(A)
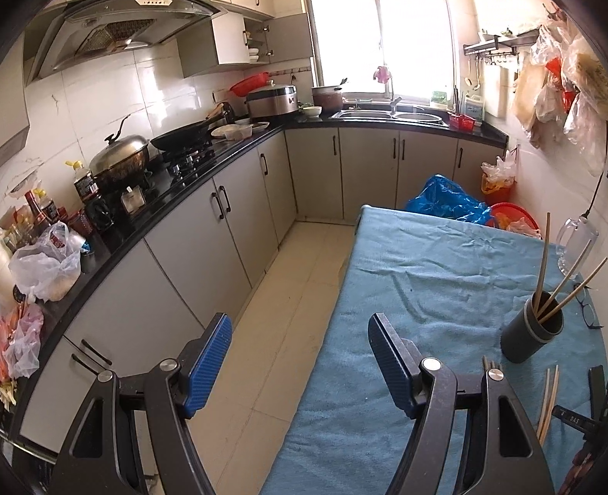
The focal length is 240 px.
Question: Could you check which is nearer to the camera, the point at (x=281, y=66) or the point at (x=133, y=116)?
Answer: Pretty sure it's the point at (x=133, y=116).

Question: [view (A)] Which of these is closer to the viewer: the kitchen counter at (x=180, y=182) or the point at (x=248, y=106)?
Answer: It looks like the kitchen counter at (x=180, y=182) is nearer.

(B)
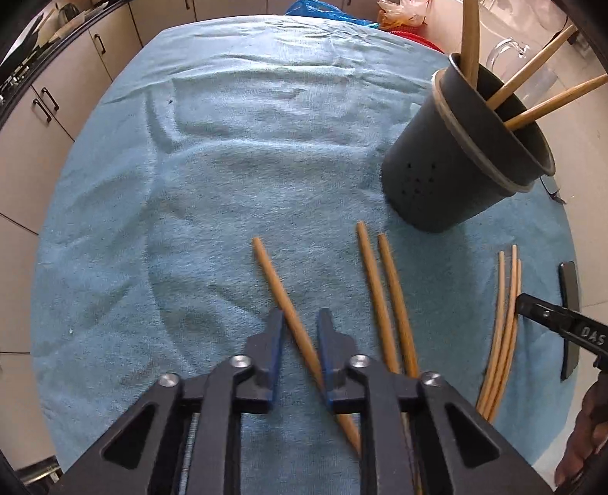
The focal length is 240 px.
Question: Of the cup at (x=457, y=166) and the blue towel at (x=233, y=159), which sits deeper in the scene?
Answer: I'd go with the blue towel.

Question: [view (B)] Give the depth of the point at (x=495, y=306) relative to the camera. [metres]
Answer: Maybe 0.14 m.

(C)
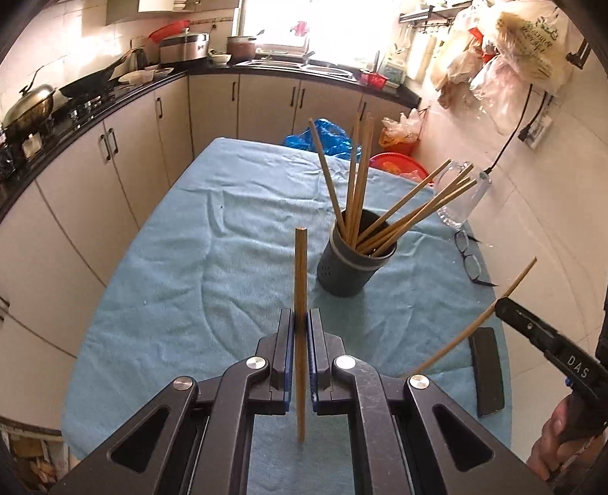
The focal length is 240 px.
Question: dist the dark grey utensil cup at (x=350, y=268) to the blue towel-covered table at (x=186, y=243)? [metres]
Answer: roughly 0.24 m

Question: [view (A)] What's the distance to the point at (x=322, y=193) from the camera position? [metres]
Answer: 1.62 m or so.

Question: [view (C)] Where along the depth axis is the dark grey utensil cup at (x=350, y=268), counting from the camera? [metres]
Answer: Approximately 0.27 m.

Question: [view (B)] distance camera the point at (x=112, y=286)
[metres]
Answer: Depth: 0.11 m.

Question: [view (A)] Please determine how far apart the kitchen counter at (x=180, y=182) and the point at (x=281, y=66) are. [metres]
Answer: About 1.45 m.

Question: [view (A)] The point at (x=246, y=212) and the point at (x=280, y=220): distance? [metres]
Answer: About 0.42 m, straight-line.

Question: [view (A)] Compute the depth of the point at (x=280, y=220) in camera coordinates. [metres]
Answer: Roughly 1.55 m from the viewpoint.

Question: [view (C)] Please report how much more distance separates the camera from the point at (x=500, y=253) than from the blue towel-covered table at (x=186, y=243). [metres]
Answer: The point at (x=500, y=253) is 0.17 m farther back.

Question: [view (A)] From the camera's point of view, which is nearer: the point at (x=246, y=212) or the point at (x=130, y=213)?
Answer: I'd say the point at (x=130, y=213).

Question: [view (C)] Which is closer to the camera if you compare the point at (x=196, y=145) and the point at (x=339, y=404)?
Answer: The point at (x=339, y=404) is the nearer one.

